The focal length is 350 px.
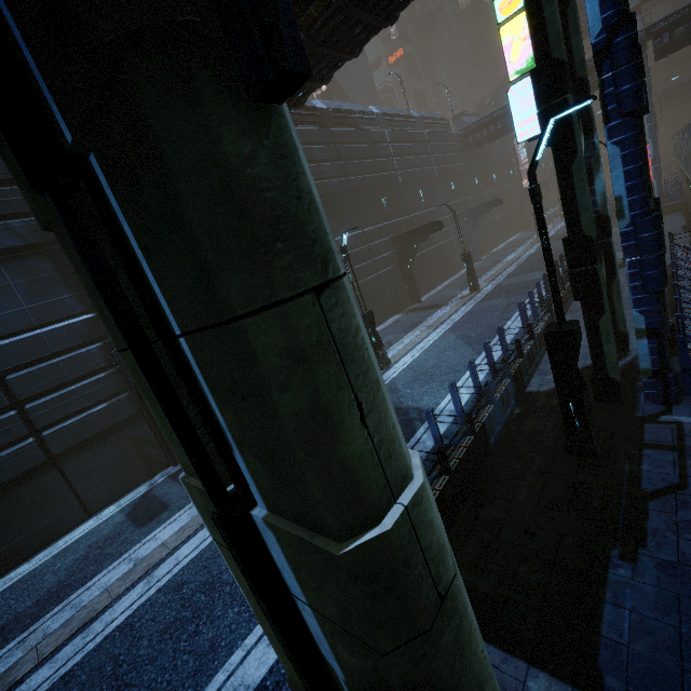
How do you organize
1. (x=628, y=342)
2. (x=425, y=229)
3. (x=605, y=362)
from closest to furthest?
(x=605, y=362), (x=628, y=342), (x=425, y=229)

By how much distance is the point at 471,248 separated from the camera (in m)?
32.4

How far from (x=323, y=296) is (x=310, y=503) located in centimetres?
96

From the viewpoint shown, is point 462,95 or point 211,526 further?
point 462,95

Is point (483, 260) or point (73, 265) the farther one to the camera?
point (483, 260)

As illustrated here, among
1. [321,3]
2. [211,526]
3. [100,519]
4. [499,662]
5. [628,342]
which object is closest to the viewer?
[211,526]

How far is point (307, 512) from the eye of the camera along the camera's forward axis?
1.67 m

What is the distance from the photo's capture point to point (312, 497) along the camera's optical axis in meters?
1.57

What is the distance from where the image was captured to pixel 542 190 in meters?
52.0

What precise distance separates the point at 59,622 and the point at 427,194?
30326mm

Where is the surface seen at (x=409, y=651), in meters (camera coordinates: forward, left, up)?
(1.73, -0.32, -1.53)

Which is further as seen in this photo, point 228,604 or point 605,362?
point 605,362

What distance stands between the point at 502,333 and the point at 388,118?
22.2 metres

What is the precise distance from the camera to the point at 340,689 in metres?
2.42

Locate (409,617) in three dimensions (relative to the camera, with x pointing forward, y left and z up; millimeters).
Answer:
(1688, -314, -1327)

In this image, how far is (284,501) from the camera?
179 centimetres

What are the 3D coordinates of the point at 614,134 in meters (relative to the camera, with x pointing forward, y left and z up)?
(5.70, -4.45, 3.48)

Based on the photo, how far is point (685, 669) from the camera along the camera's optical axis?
341 cm

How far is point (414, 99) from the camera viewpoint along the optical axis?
61188 mm

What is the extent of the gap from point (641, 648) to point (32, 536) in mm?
13940

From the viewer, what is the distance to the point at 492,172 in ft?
129

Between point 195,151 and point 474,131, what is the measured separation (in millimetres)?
39255

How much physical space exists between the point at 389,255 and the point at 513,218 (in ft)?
93.6
